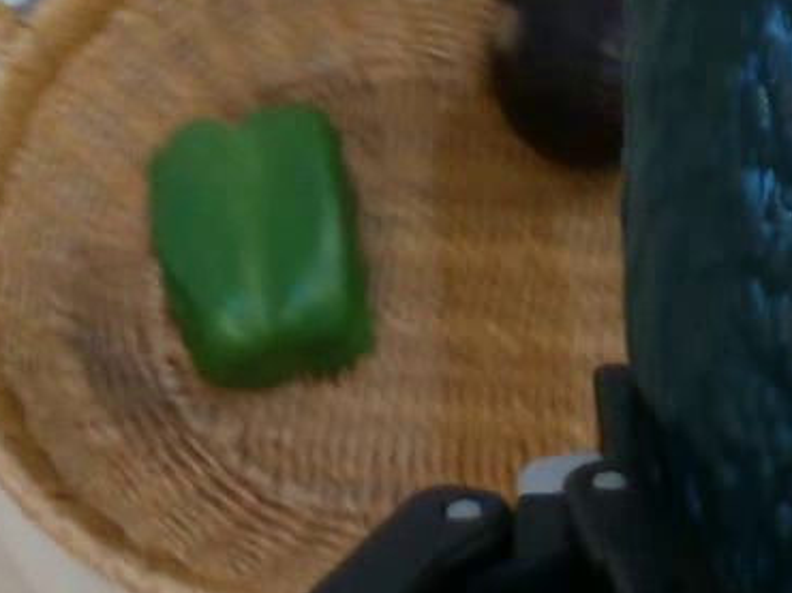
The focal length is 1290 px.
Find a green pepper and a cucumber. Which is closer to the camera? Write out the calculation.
Green pepper: pixel (260, 240), depth: about 38.8 cm
Cucumber: pixel (750, 155), depth: about 15.1 cm
Depths: 15.1 < 38.8
Answer: cucumber
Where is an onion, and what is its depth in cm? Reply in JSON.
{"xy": [559, 73], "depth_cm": 40.9}
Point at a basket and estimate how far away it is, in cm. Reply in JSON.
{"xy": [73, 409], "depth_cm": 40.7}
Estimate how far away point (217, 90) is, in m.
0.469
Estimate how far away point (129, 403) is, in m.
0.420
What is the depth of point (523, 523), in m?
0.140
